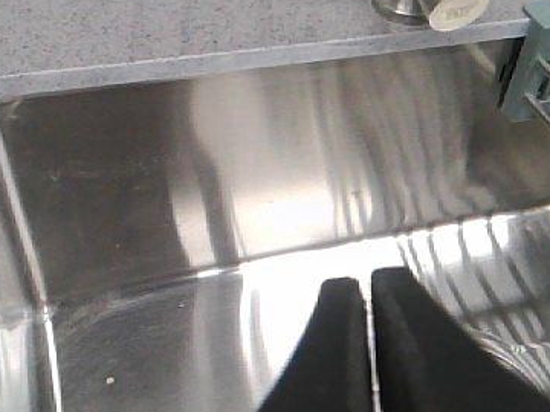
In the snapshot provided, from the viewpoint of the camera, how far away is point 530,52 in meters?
0.520

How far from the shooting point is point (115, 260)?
517mm

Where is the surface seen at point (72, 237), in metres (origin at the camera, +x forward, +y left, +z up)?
(0.493, 0.130, -0.020)

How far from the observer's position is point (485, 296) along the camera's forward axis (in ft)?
1.951

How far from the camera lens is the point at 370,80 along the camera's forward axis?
49.7cm

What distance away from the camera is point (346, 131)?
52.4 centimetres

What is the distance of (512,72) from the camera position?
0.535m

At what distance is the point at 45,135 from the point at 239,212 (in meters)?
0.152

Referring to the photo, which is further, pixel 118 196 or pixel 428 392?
pixel 118 196

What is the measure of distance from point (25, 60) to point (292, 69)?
0.516ft

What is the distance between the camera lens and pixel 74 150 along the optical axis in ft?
1.490

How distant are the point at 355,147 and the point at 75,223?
0.647 ft

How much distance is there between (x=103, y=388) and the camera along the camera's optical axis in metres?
0.467

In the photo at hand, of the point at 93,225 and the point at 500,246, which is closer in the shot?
the point at 93,225

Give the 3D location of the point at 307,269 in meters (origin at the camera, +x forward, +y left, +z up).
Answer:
(0.583, -0.025, -0.049)

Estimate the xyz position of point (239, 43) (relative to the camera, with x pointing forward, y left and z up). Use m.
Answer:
(0.463, 0.023, 0.101)

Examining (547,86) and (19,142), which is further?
(547,86)

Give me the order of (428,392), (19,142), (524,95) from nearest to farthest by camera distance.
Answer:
(428,392)
(19,142)
(524,95)

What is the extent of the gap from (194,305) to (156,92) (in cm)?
15.6

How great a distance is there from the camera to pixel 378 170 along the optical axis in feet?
1.826

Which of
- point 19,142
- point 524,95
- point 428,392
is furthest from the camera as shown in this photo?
point 524,95

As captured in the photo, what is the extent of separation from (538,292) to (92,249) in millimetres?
352

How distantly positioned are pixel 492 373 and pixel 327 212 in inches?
18.86
